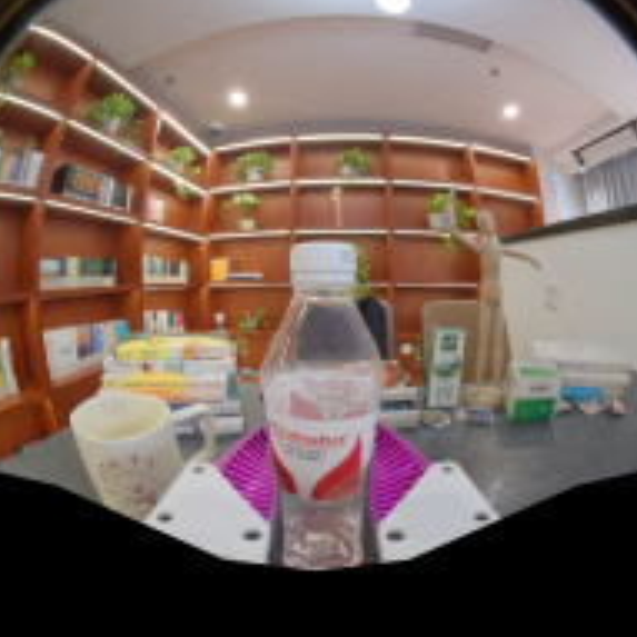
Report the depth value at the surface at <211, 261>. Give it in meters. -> 2.452 meters
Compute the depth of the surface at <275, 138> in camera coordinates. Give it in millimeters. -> 2195 millimeters
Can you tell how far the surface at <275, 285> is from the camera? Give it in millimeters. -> 2448 millimeters
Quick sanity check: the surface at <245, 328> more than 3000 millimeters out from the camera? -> no
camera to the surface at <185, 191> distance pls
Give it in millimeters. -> 1963 millimeters
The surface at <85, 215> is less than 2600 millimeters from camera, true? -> yes
